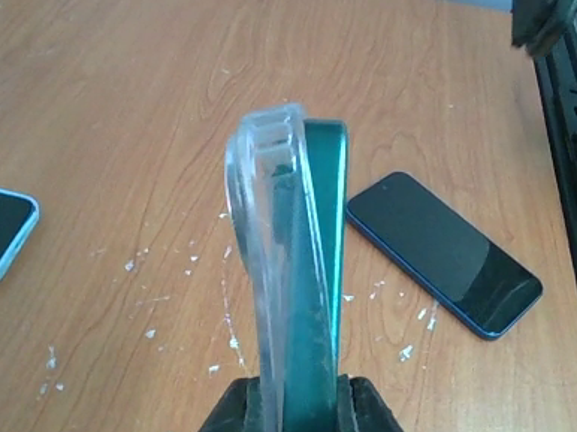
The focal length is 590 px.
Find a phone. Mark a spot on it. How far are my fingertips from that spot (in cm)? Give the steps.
Where the fingertips would meet: at (299, 416), depth ~ 9.5 cm
Phone: at (473, 278), depth ~ 41.8 cm
Ahead = object depth - fingertip depth = 41.8 - 9.5 = 32.3 cm
Right of the fingertips ~ 12.9 cm
Down from the fingertips ~ 2.0 cm
Total distance = sqrt(ahead**2 + right**2 + down**2) = sqrt(32.3**2 + 12.9**2 + 2.0**2) = 34.8 cm
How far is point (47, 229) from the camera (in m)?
0.413
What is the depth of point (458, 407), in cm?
35.6
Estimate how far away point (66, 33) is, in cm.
58.4
